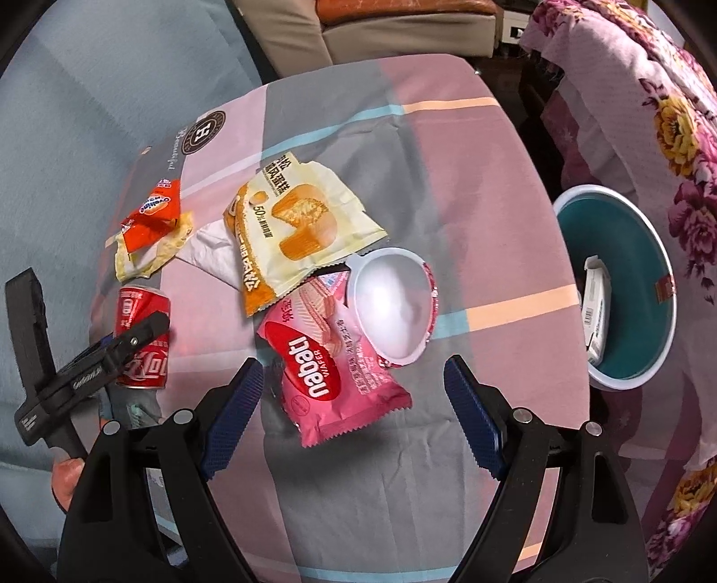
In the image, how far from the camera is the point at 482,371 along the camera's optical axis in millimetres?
162

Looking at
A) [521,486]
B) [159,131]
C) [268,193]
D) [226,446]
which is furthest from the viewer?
[159,131]

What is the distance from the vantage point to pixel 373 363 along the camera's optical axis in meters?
0.15

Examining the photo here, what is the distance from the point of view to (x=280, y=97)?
281 mm

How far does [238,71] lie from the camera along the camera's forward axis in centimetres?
60.9

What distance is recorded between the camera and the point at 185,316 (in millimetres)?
230

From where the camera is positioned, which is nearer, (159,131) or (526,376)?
(526,376)

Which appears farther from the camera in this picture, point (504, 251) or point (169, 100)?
point (169, 100)

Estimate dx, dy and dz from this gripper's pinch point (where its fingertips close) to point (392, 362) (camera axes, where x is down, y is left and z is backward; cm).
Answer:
(0.5, -2.1, -2.5)

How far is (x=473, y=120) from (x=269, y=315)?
0.819ft

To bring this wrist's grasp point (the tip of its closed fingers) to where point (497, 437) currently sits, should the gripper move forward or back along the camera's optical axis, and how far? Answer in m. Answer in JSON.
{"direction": "back", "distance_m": 0.065}

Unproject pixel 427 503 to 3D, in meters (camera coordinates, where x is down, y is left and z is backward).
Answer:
(0.149, -0.051, -0.145)

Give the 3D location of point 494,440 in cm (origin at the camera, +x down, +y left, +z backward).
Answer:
(4.4, -4.1, -6.4)

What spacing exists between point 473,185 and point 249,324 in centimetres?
21.1

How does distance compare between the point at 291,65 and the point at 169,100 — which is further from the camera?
the point at 291,65

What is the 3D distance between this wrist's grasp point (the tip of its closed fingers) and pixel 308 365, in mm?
38

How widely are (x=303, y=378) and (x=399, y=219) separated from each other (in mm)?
131

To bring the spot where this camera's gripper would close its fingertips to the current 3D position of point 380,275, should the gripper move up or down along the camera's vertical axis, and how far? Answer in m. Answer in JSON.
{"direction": "up", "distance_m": 0.046}

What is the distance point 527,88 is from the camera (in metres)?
0.56

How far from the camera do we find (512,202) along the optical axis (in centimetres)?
18.5

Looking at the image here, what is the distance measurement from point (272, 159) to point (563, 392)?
1.075ft

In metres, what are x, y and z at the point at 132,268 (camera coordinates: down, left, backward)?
(-0.025, 0.263, -0.249)

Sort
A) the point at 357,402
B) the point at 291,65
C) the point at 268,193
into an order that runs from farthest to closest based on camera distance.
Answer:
the point at 291,65 > the point at 268,193 > the point at 357,402

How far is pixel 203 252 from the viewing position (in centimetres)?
23.5

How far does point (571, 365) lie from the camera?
14.7 centimetres

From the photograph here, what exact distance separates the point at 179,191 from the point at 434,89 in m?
0.29

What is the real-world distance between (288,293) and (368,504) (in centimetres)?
16.3
